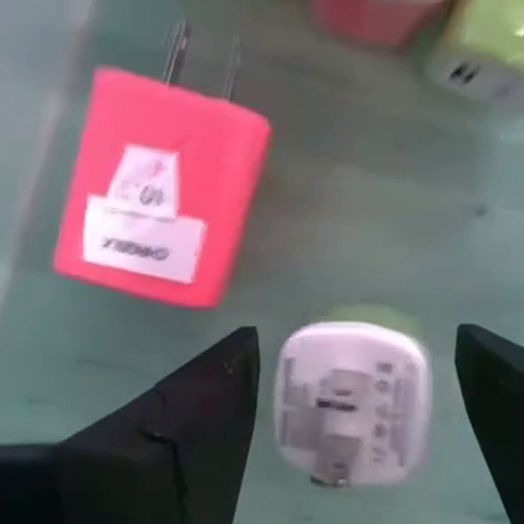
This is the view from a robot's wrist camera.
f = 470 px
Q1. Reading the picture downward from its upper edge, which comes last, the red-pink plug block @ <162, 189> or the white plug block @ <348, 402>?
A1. the white plug block

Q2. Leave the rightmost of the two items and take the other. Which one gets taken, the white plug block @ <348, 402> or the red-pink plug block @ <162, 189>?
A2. the red-pink plug block

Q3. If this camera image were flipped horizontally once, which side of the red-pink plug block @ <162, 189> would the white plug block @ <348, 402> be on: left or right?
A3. left

